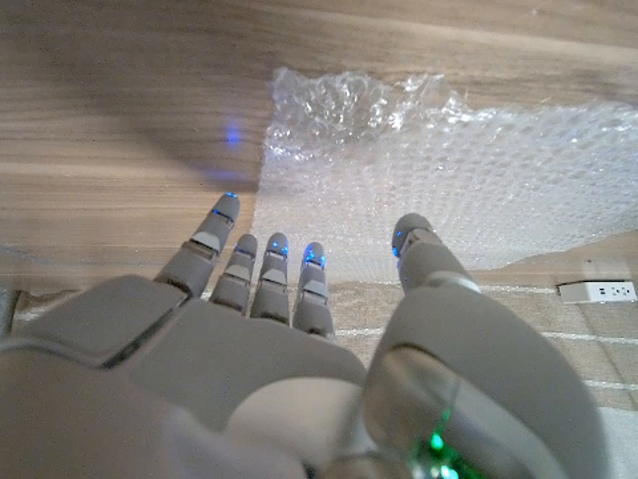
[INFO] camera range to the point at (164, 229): 11 in
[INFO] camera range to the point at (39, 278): 19 in
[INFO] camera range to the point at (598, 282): 30 in
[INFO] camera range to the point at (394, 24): 4 in
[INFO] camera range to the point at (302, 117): 6 in
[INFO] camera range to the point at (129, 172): 7 in
